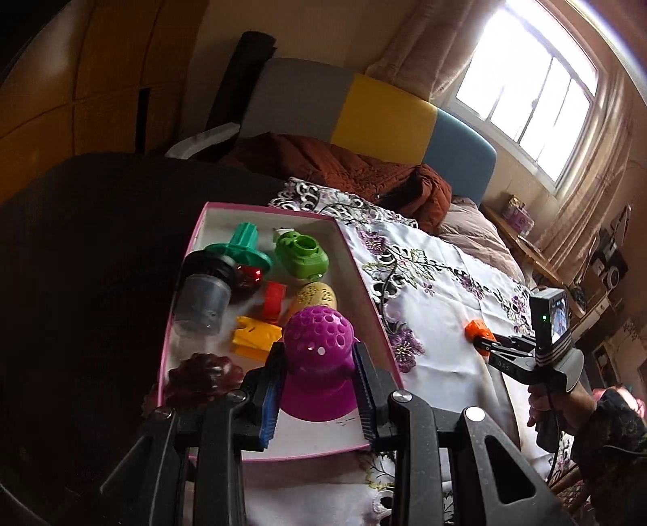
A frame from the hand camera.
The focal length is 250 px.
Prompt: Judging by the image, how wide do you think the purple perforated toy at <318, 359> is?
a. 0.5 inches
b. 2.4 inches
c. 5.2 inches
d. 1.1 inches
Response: d. 1.1 inches

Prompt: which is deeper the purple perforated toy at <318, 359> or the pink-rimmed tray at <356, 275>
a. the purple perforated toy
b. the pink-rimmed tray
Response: b. the pink-rimmed tray

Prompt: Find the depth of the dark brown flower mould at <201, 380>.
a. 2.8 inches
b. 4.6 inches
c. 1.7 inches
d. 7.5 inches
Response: b. 4.6 inches

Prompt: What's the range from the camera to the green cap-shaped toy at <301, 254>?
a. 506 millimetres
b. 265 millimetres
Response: b. 265 millimetres

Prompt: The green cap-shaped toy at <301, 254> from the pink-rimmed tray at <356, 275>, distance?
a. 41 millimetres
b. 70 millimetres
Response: b. 70 millimetres

